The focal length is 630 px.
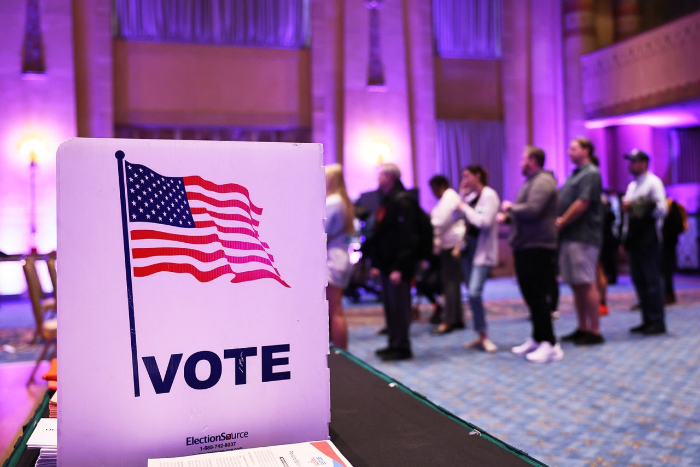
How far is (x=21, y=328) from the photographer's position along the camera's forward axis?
274 inches

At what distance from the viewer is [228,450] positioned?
0.88 metres

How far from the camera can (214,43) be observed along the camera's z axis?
11.1 metres

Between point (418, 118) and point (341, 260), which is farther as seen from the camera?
point (418, 118)

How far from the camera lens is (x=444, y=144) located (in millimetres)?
12289

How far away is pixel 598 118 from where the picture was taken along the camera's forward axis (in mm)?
12289

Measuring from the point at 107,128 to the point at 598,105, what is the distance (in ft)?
29.8

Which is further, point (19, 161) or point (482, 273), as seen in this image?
point (19, 161)

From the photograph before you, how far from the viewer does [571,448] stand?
2.81m

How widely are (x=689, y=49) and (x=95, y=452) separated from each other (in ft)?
38.1

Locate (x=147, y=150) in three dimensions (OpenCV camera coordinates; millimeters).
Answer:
(-278, -114, 863)

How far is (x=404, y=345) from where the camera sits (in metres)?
4.91

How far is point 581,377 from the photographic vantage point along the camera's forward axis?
13.7ft

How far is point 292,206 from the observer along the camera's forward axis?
3.02 feet

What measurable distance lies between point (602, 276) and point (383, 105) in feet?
20.3

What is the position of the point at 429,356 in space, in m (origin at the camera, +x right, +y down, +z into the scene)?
(0.64, 0.99, 5.07)

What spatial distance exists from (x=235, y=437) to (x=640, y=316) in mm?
6827

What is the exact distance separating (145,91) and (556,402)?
928 cm

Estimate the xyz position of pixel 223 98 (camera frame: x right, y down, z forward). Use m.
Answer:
(-2.22, -2.38, 11.10)

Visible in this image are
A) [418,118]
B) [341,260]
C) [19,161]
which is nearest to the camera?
[341,260]

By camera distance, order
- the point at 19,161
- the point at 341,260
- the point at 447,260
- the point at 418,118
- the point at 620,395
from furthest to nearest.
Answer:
the point at 418,118 → the point at 19,161 → the point at 447,260 → the point at 341,260 → the point at 620,395

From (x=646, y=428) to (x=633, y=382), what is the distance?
39.8 inches

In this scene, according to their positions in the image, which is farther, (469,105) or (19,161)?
(469,105)
